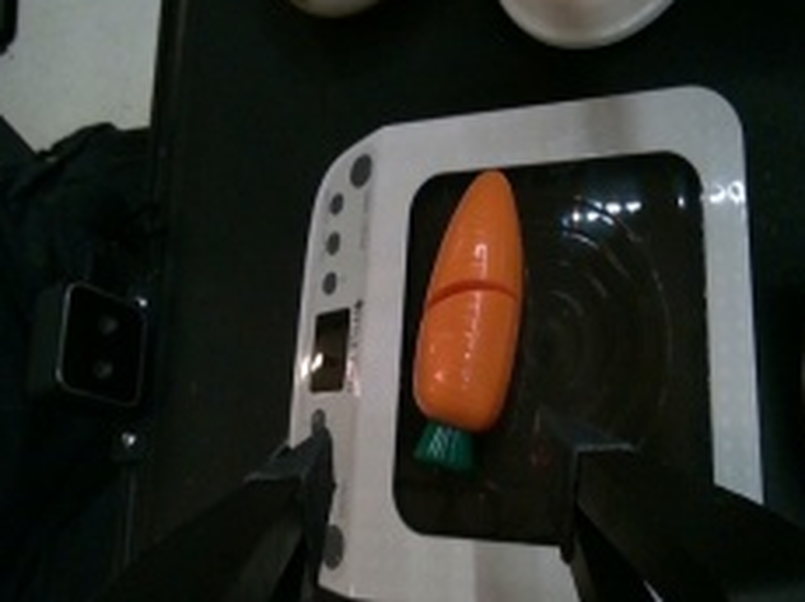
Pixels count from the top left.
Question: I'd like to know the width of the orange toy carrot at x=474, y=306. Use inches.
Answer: 1.4 in.

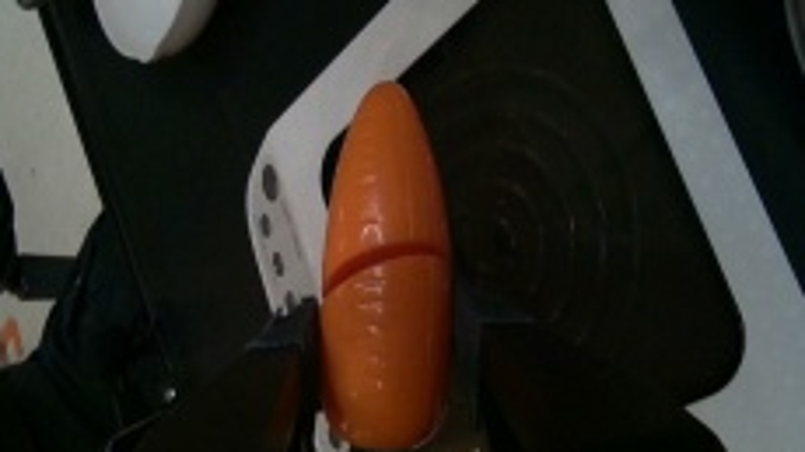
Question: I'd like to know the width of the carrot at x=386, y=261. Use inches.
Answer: 1.2 in.

